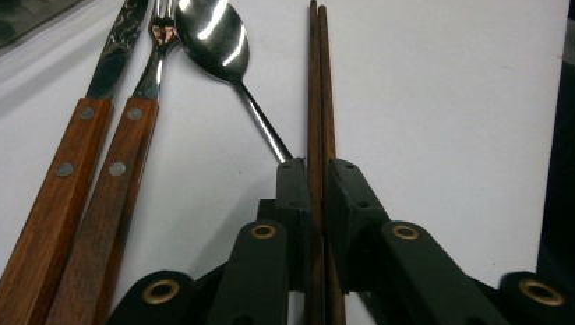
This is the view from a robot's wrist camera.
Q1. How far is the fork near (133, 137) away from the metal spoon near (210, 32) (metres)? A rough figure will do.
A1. 0.07

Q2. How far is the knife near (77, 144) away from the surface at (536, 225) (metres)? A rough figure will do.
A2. 0.20

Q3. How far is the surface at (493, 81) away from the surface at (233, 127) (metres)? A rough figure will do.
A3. 0.15

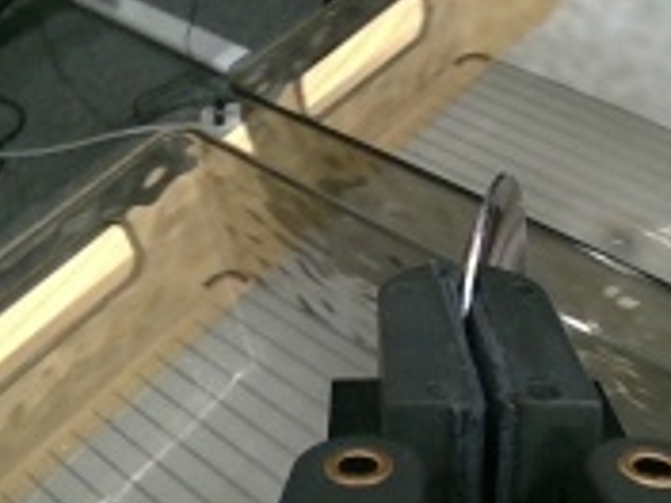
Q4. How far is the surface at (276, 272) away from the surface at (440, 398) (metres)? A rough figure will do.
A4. 0.25

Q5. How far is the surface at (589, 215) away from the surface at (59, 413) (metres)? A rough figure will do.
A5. 0.22

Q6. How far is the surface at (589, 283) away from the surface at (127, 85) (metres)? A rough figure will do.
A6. 1.48

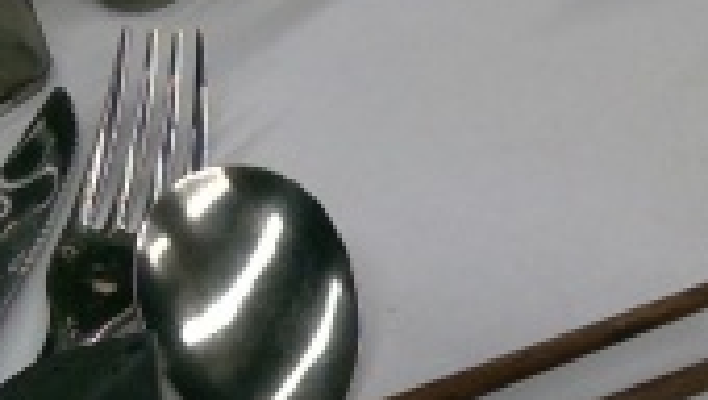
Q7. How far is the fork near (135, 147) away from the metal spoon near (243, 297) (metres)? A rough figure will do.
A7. 0.06

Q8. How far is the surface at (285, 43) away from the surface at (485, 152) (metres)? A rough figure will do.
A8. 0.06

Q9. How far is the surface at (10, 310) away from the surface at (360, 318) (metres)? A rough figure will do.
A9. 0.06

